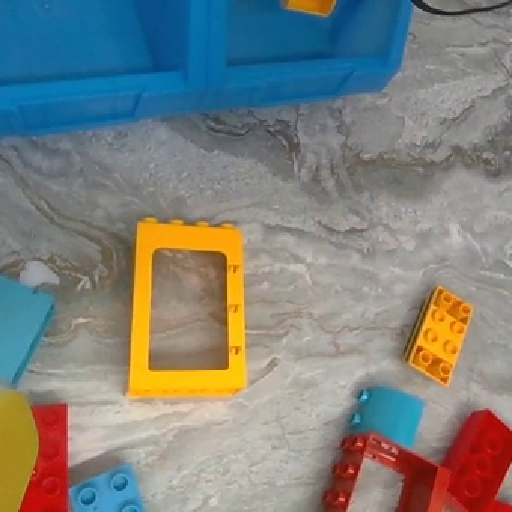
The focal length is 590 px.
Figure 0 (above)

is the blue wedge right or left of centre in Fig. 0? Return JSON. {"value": "left"}
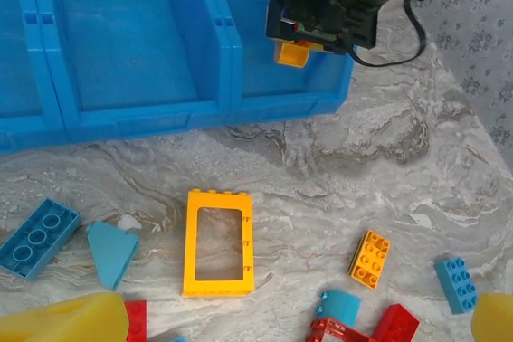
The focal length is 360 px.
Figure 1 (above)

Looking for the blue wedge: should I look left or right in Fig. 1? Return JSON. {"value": "left"}
